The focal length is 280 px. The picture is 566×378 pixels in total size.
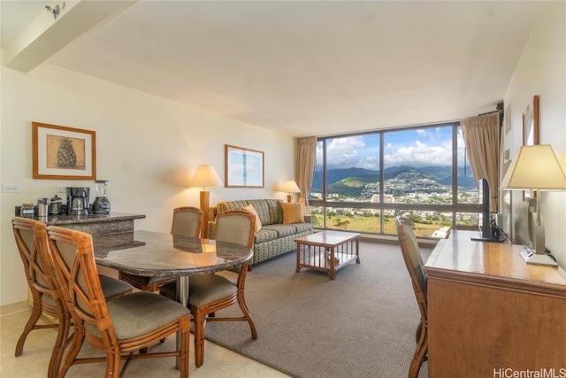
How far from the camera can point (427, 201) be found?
5562 millimetres

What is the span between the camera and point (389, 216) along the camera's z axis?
598cm

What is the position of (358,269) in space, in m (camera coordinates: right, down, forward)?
(1.09, 1.16, 3.99)

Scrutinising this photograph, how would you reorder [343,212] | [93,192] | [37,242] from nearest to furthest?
[37,242], [93,192], [343,212]

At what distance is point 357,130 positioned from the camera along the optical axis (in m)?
6.12

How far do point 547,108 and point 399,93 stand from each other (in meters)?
2.05

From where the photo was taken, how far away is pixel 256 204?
17.1ft

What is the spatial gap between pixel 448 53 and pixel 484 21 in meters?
0.49

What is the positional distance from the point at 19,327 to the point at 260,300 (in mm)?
2070

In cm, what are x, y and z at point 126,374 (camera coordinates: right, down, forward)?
(-101, 119, 178)

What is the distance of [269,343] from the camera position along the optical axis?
6.93 feet

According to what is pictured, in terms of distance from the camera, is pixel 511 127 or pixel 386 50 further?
pixel 511 127

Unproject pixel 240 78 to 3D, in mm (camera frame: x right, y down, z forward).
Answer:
(-497, -1280, 3199)

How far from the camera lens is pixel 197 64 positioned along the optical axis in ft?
9.28

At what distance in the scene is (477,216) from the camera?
16.8ft

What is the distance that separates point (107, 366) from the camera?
137 centimetres

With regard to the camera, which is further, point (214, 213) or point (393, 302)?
point (214, 213)

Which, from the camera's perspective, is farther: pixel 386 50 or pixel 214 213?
pixel 214 213

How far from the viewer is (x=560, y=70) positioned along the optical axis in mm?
1571

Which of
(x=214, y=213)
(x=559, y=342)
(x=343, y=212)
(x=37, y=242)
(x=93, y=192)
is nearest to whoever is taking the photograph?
(x=559, y=342)

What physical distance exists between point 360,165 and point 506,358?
5.28 m

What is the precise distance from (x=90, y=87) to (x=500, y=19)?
401 cm

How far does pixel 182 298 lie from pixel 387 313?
187 cm
